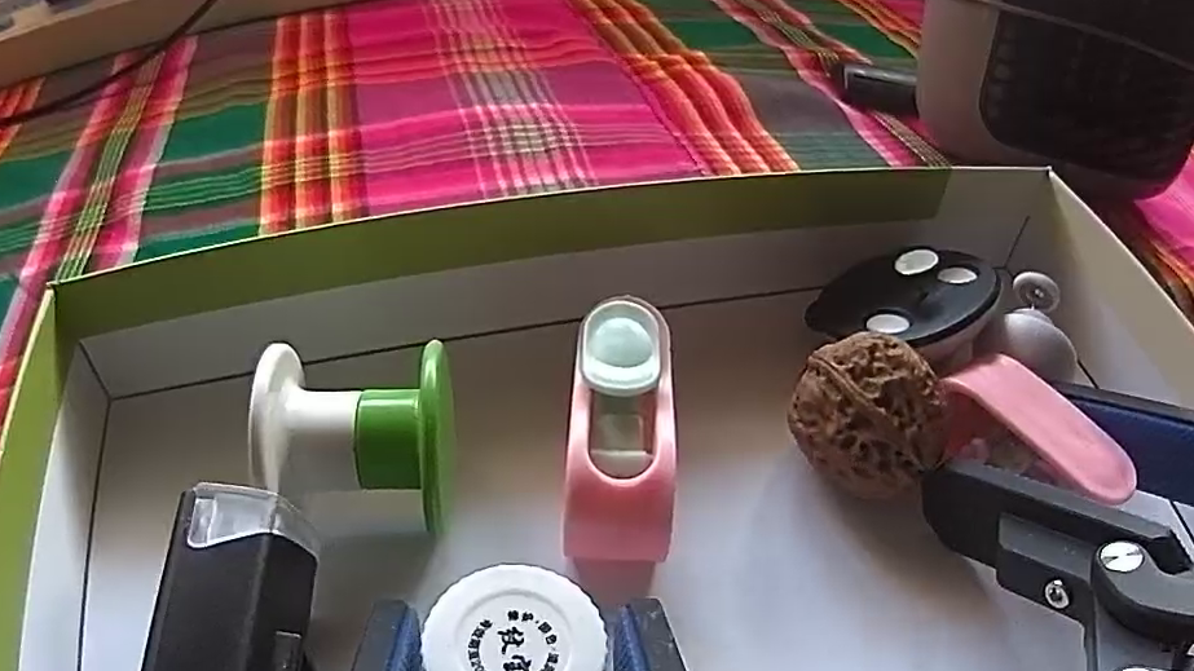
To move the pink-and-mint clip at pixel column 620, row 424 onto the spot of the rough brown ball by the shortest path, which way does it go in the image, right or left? right
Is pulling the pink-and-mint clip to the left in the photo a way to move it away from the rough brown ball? yes
